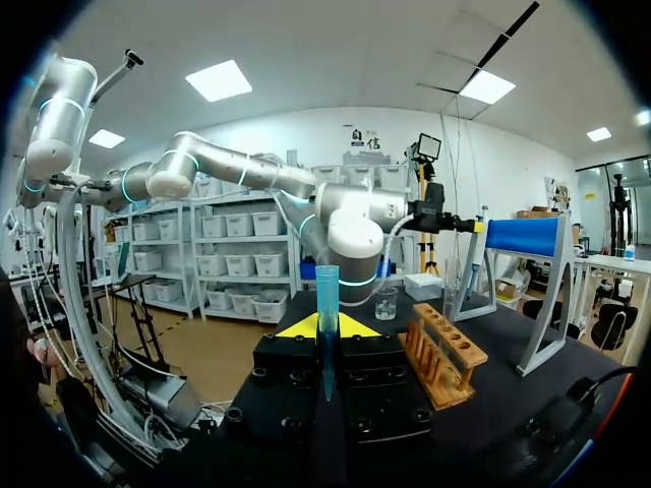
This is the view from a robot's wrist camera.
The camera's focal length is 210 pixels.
I'd like the distance from the camera to the spot at pixel x=183, y=186.
=> 1.5 feet.
Estimate, in the real 3D scene, the distance from the spot at pixel x=159, y=276 to the spot at pixel x=183, y=186.
=> 8.2 feet.
Next, the distance between the spot at pixel x=493, y=215 and the spot at pixel x=181, y=210.
=> 13.6 feet.
